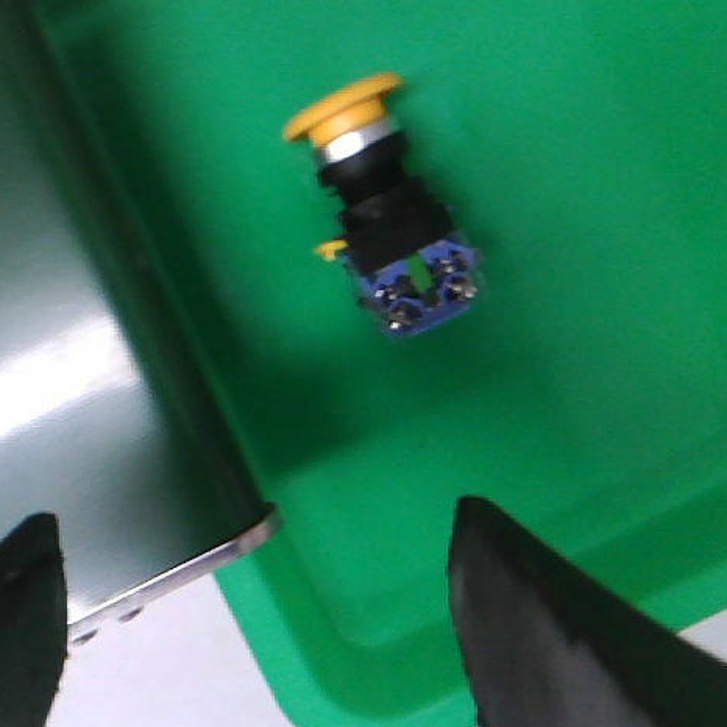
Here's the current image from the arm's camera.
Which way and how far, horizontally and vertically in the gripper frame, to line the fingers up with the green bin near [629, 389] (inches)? The sideways and vertical offset from the gripper's axis to the green bin near [629, 389] is 4.9 inches right and 1.2 inches down.
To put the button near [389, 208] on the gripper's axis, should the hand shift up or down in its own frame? For pointing at the button near [389, 208], the required vertical shift in gripper coordinates is up.
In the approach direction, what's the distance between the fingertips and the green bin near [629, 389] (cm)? The green bin near [629, 389] lies ahead of the gripper tips, along the gripper axis, by 13.7 centimeters.
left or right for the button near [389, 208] To grasp the button near [389, 208], the jaws have to slide right.
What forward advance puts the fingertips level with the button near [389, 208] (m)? The axial distance from the jaws to the button near [389, 208] is 0.131 meters.
